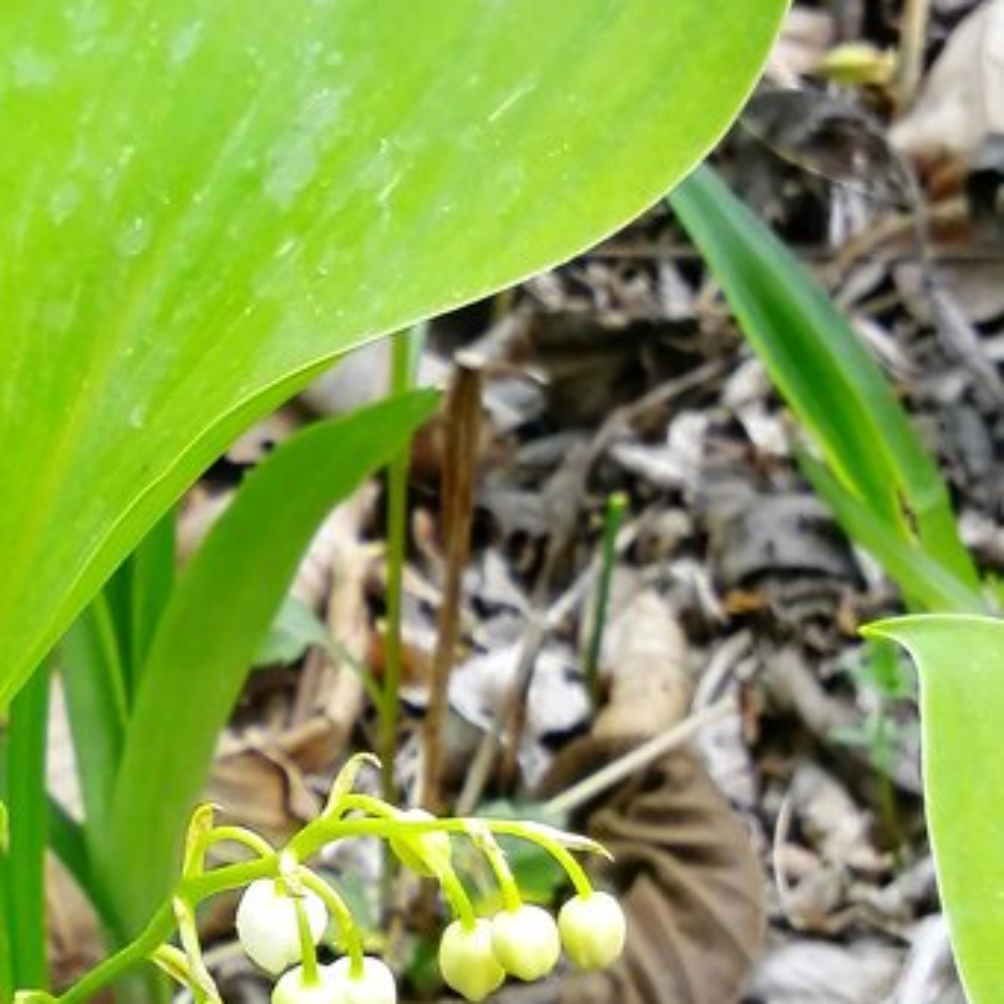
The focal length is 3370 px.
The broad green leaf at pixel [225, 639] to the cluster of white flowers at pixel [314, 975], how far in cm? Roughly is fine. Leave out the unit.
12
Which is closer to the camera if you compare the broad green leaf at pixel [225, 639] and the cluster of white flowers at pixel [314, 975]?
cluster of white flowers
